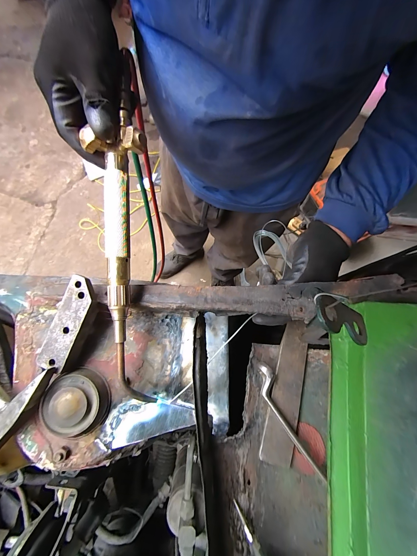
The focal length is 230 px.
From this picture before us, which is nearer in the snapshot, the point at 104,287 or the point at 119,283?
the point at 119,283

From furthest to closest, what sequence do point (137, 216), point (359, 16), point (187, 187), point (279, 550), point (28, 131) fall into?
point (28, 131)
point (137, 216)
point (187, 187)
point (279, 550)
point (359, 16)

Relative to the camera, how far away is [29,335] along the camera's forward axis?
302 millimetres

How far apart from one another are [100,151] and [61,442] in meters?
0.343

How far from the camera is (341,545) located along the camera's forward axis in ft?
0.634

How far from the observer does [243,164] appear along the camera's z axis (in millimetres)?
344

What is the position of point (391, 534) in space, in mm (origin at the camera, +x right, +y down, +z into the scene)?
(137, 191, 173)

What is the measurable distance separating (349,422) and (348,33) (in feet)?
1.069

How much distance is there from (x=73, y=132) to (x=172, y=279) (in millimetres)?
1057

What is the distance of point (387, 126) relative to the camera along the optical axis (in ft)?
0.919

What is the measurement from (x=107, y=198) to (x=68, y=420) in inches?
10.00

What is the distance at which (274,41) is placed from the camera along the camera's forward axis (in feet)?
0.621

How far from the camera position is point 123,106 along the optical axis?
0.879 ft

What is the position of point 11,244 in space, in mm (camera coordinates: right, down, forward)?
(-1233, -212, 1450)

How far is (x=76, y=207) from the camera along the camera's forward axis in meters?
1.532

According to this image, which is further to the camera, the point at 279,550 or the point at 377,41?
the point at 279,550

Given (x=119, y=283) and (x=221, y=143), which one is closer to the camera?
(x=119, y=283)

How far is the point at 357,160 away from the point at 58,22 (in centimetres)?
36.5

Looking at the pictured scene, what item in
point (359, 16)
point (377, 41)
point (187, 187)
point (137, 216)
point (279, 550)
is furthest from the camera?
point (137, 216)

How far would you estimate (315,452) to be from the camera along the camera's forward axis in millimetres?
313

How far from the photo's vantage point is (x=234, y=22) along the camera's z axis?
0.624 ft

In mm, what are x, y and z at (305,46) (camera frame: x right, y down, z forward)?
(78, -186, 186)

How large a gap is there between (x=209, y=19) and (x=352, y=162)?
236mm
